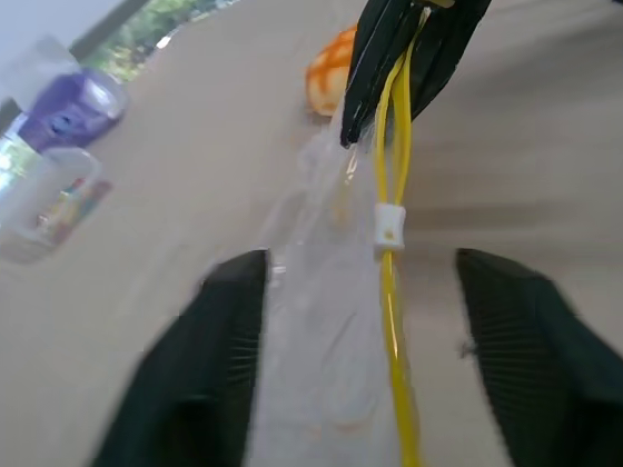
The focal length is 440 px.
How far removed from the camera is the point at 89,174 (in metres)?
0.412

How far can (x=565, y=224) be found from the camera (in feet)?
0.567

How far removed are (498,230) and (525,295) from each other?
0.378 ft

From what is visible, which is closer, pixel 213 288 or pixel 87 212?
pixel 213 288

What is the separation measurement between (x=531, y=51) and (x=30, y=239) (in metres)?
0.430

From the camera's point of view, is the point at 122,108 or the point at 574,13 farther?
the point at 122,108

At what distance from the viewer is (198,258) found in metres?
0.268

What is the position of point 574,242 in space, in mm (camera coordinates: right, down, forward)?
(101, 4, 166)

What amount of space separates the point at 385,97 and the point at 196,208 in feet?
0.635

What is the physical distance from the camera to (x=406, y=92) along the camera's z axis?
150mm

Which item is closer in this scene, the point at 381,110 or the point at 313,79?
the point at 381,110

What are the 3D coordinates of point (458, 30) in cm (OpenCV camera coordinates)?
(5.3, -7.3, 15.4)

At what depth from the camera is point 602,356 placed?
0.213 feet

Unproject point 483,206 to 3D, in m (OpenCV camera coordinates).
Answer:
(0.076, -0.012, 0.193)

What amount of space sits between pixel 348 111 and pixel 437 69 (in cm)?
3.7

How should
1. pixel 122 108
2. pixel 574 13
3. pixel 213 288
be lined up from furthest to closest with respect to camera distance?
pixel 122 108 > pixel 574 13 > pixel 213 288

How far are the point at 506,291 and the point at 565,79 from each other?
0.193m

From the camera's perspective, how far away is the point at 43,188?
0.454 meters

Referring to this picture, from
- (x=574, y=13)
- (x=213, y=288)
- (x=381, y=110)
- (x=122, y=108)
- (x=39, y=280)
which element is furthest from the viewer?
(x=122, y=108)

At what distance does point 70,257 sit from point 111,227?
1.58 inches

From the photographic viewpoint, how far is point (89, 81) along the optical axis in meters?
0.491

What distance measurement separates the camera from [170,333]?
7.2 cm

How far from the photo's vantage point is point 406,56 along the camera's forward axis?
0.152m
